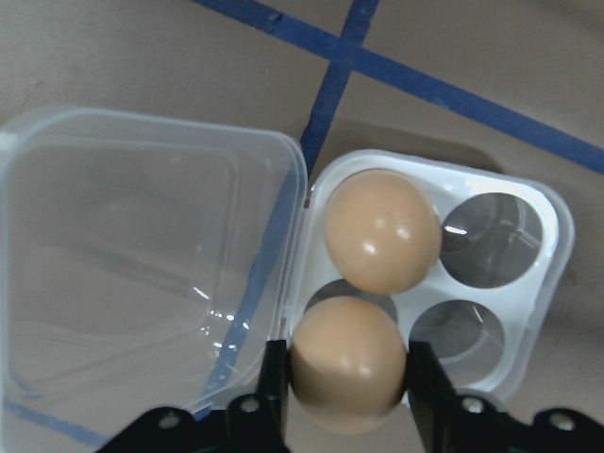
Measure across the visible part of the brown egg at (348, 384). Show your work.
Physical size ≈ 4.4 cm
Endpoints: (348, 296), (348, 433)
Size in the image = 433 - 296 = 137 px
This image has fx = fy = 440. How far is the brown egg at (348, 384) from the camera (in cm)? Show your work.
Depth = focal length × physical size / size in the image = 440 × 4.4 / 137 = 14.1 cm
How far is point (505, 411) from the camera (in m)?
0.107
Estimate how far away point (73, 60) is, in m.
0.188
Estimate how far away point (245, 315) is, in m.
0.205
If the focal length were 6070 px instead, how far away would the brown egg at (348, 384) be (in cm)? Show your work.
Depth = focal length × physical size / size in the image = 6070 × 4.4 / 137 = 194.9 cm
